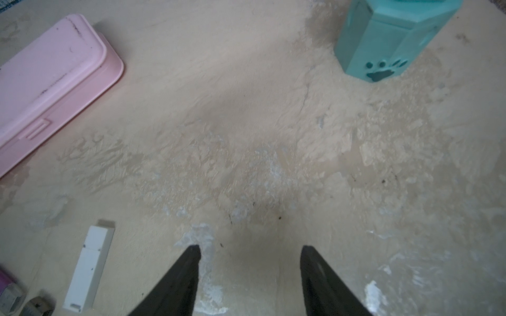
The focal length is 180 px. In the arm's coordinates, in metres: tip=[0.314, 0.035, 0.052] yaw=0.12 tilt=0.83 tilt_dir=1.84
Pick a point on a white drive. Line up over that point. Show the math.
White drive: at (88, 267)
Going straight down, the gripper lands at: (259, 249)
Offset right in the image ≈ -0.136 m
Offset up in the image ≈ -0.015 m
Image right, in the arm's axes = (cos(yaw), sin(yaw)) = (cos(0.12), sin(0.12)) = (0.993, 0.120)
Image up, in the arm's axes = (-sin(yaw), cos(yaw)) = (-0.120, 0.993)
Move = offset right * image right + offset up * image up = -0.136 * (0.993, 0.120) + (-0.015) * (-0.120, 0.993) = (-0.133, -0.031) m
Target = tip + move = (0.314, 0.035) + (-0.133, -0.031) = (0.181, 0.004) m
Distance to move = sqrt((-0.133)^2 + (-0.031)^2) = 0.137 m
Lined up before the move (within 0.02 m)? 0.137 >= 0.02, so no
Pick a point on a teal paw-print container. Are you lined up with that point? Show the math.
Teal paw-print container: at (389, 41)
Going straight down, the gripper lands at: (259, 249)
Offset right in the image ≈ 0.095 m
Offset up in the image ≈ 0.125 m
Image right, in the arm's axes = (cos(yaw), sin(yaw)) = (cos(0.12), sin(0.12)) = (0.993, 0.120)
Image up, in the arm's axes = (-sin(yaw), cos(yaw)) = (-0.120, 0.993)
Move = offset right * image right + offset up * image up = 0.095 * (0.993, 0.120) + 0.125 * (-0.120, 0.993) = (0.079, 0.136) m
Target = tip + move = (0.314, 0.035) + (0.079, 0.136) = (0.393, 0.171) m
Distance to move = sqrt(0.079^2 + 0.136^2) = 0.157 m
Lined up (within 0.02 m)? 0.157 >= 0.02, so no
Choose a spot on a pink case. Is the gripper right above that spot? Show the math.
Pink case: at (49, 82)
Going straight down, the gripper lands at: (259, 249)
Offset right in the image ≈ -0.198 m
Offset up in the image ≈ 0.136 m
Image right, in the arm's axes = (cos(yaw), sin(yaw)) = (cos(0.12), sin(0.12)) = (0.993, 0.120)
Image up, in the arm's axes = (-sin(yaw), cos(yaw)) = (-0.120, 0.993)
Move = offset right * image right + offset up * image up = -0.198 * (0.993, 0.120) + 0.136 * (-0.120, 0.993) = (-0.213, 0.111) m
Target = tip + move = (0.314, 0.035) + (-0.213, 0.111) = (0.101, 0.146) m
Distance to move = sqrt((-0.213)^2 + 0.111^2) = 0.240 m
Lined up (within 0.02 m)? 0.240 >= 0.02, so no
